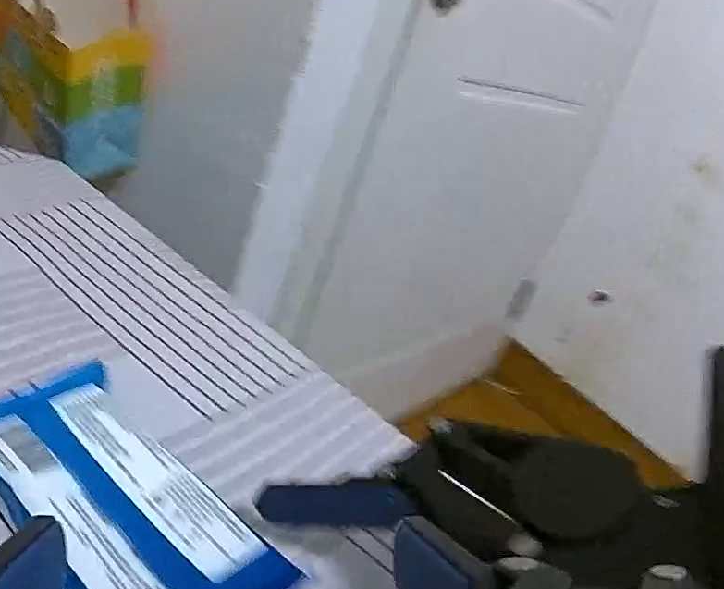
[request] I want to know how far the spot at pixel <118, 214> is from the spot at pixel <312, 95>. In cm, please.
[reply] 32.1 centimetres
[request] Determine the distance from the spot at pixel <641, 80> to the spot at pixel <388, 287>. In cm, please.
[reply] 80.5 centimetres
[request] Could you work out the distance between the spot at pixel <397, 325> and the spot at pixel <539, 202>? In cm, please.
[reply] 41.8 centimetres
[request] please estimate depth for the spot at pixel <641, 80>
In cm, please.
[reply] 137.0 centimetres
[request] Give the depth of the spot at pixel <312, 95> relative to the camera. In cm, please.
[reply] 69.8 centimetres
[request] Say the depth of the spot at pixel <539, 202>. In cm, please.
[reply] 133.4 centimetres
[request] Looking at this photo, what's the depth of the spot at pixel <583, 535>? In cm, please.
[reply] 18.1 centimetres
